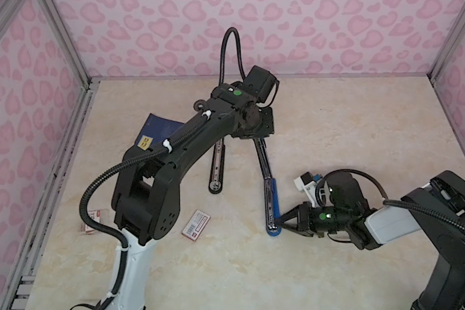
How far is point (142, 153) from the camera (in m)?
0.550
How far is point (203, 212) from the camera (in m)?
0.919
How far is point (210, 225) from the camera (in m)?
0.907
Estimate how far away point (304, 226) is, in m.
0.813
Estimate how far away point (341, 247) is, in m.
0.873
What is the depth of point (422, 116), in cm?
113.6
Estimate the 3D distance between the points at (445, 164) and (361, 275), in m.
0.421
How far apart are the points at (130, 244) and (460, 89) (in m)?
1.073
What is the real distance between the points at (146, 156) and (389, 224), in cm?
44.3
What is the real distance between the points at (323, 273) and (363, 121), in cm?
47.7
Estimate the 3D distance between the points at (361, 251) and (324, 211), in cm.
14.7
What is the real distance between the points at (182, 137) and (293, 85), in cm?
69.2
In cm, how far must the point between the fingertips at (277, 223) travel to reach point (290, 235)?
4.3
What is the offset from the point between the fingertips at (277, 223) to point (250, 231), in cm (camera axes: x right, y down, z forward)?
-6.8, 1.9, -0.6
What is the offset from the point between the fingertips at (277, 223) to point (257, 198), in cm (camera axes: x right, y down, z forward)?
-4.8, -4.6, 6.0
